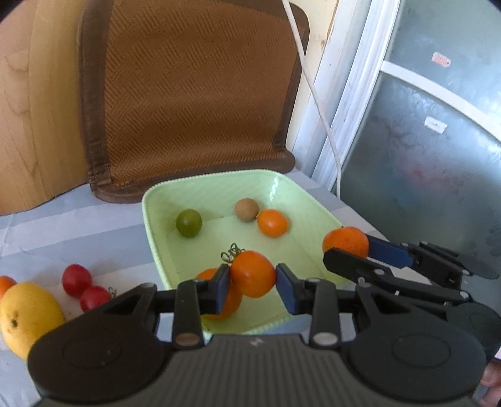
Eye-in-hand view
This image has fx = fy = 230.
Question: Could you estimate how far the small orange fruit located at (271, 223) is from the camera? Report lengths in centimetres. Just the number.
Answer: 25.4

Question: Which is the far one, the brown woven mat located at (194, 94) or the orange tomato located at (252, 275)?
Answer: brown woven mat

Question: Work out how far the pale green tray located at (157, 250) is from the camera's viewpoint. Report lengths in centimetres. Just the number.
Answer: 15.8

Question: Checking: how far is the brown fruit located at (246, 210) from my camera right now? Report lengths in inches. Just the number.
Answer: 10.5

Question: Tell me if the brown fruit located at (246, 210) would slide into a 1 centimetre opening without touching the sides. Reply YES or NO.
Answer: NO

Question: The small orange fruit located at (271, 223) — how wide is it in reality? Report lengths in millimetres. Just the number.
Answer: 36

